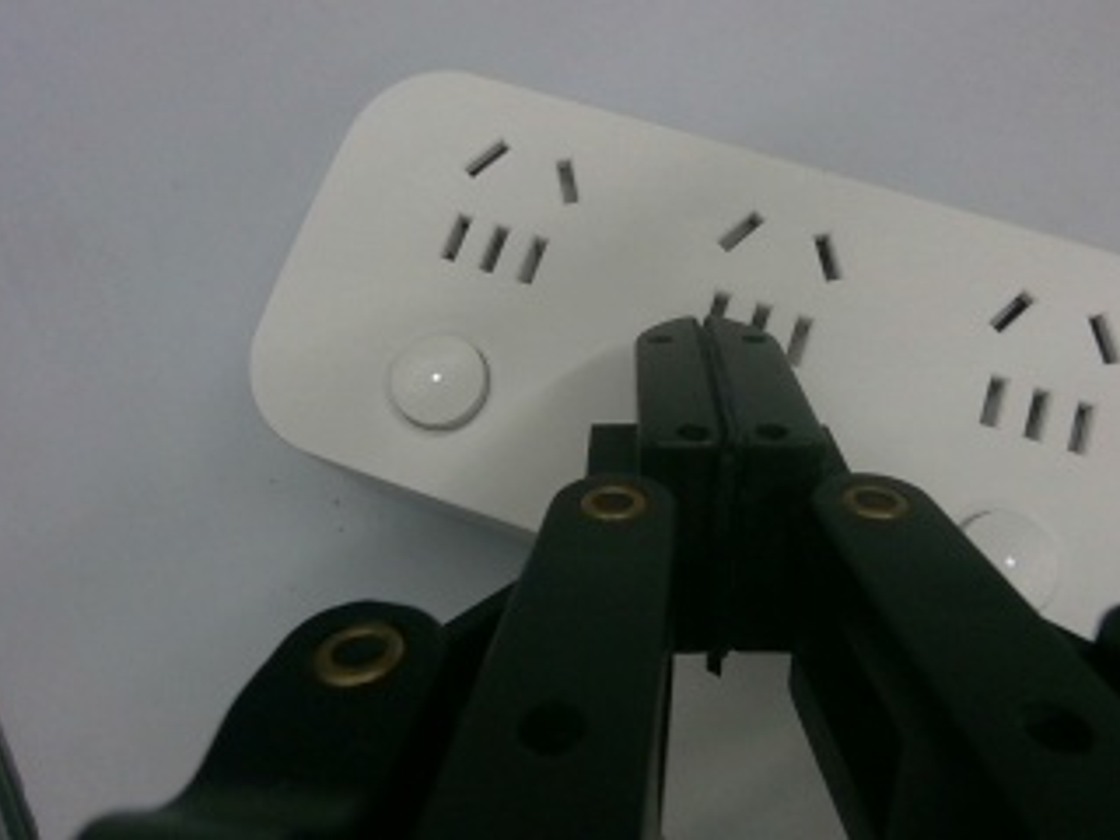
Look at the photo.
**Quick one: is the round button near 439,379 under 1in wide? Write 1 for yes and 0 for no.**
1

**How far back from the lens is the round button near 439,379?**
Depth: 11cm.

